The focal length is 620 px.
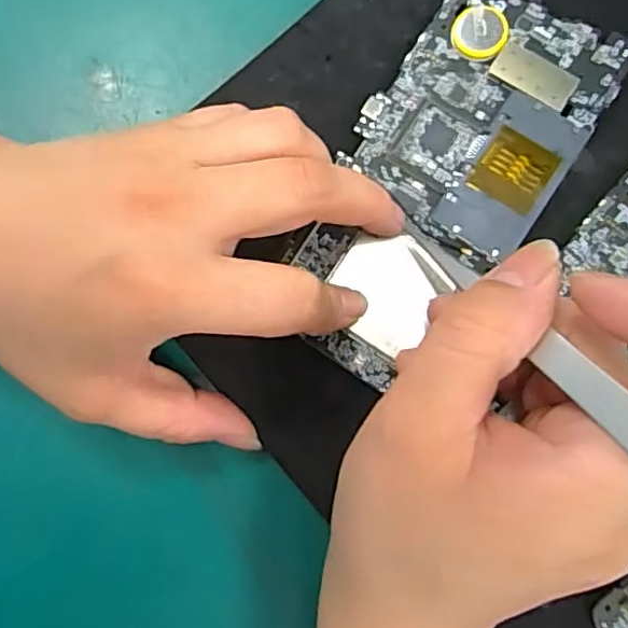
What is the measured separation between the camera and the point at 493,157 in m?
0.22

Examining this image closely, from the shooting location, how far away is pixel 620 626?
0.20 metres

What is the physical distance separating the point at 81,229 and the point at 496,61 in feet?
0.52

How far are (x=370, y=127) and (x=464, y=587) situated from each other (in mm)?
158

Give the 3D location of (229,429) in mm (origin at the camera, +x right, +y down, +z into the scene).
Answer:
(-29, 39, 216)

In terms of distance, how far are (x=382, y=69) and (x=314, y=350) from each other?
0.371 feet

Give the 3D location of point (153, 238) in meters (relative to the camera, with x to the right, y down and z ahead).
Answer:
(-0.045, -0.021, 0.173)

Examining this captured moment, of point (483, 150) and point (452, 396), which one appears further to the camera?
point (483, 150)

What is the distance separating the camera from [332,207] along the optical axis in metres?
0.19

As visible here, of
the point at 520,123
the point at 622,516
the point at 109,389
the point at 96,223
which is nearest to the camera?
the point at 622,516

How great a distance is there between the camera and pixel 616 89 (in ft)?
0.71

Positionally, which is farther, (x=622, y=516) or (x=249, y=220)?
(x=249, y=220)

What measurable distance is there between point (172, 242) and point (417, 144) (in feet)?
0.34

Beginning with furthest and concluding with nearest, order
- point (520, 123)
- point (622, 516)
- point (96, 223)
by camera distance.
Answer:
point (520, 123) > point (96, 223) > point (622, 516)

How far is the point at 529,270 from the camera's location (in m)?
0.15

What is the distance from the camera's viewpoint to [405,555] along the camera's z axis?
0.15 meters

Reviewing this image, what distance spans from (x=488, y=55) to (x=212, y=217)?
0.406 ft

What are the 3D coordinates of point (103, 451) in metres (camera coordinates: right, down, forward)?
(-0.079, 0.051, 0.237)

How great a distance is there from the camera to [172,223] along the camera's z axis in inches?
6.86

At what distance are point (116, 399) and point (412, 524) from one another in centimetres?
10.3

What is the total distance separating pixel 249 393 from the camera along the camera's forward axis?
0.23 m

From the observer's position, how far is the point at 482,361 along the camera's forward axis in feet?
0.47

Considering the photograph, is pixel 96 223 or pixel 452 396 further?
pixel 96 223
